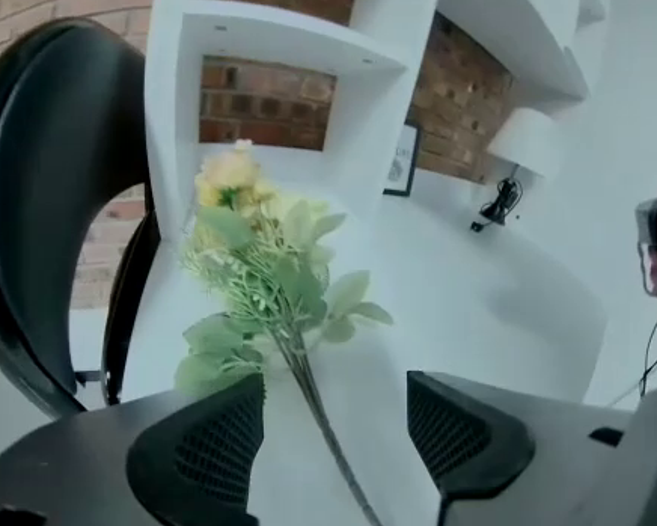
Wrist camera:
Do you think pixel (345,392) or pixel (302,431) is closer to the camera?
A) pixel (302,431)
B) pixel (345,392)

A) pixel (302,431)

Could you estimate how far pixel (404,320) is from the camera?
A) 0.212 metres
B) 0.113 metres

A) 0.212 metres

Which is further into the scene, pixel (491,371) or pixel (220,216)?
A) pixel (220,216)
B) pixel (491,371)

B) pixel (491,371)

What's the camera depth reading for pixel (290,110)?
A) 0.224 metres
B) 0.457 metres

B) 0.457 metres

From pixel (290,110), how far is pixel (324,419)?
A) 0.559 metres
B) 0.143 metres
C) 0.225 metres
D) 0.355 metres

A) 0.559 metres

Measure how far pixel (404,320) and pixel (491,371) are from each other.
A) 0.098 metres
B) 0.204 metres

A) 0.098 metres

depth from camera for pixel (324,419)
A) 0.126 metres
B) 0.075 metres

A) 0.126 metres

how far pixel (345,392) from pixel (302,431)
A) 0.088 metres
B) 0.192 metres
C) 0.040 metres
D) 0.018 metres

C) 0.040 metres

